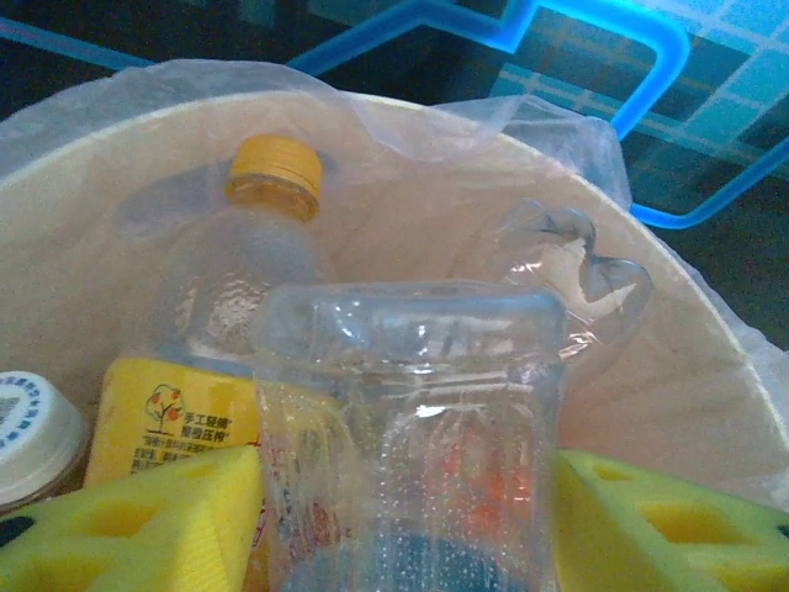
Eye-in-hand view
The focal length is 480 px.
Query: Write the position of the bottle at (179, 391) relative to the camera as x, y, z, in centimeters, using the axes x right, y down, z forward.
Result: [-5.1, 2.3, 11.3]
